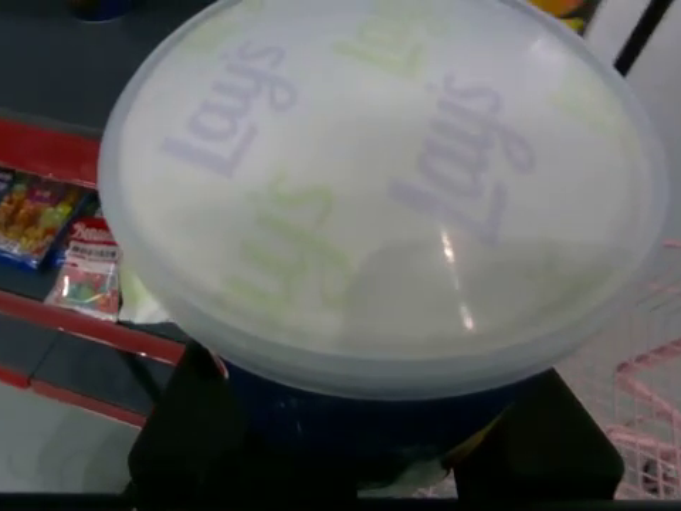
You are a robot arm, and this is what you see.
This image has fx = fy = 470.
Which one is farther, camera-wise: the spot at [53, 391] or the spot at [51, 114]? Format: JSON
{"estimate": "spot at [53, 391]"}
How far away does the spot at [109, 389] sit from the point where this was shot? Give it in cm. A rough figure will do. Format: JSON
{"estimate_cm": 105}
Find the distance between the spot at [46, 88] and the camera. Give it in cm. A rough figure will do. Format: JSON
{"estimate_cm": 39}
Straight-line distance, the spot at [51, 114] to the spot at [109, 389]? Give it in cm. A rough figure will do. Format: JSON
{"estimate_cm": 86}
